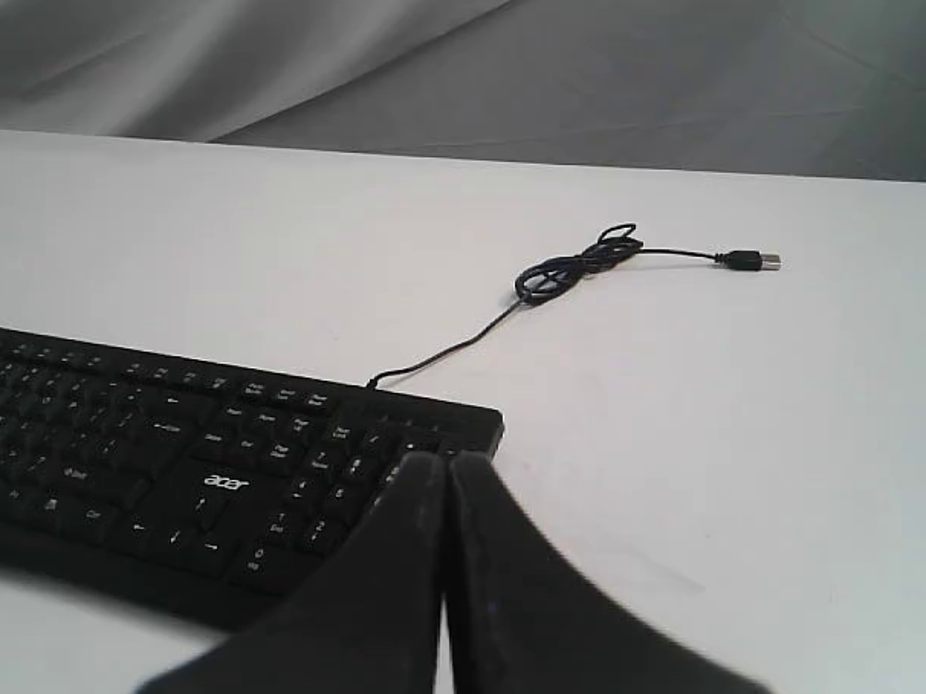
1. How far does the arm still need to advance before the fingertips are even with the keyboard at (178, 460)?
22.4 centimeters
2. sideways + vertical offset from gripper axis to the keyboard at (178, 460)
Left: 12.4 centimeters; down: 11.1 centimeters
